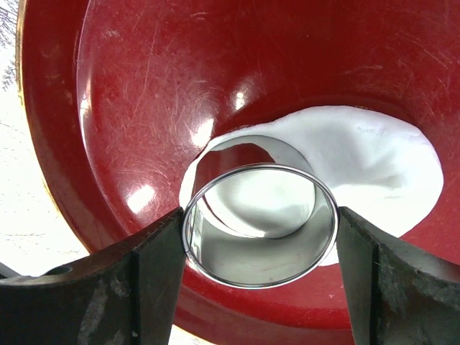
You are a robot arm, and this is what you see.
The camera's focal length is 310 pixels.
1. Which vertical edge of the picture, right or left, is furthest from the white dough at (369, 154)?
Left.
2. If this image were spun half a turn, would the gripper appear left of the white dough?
No.
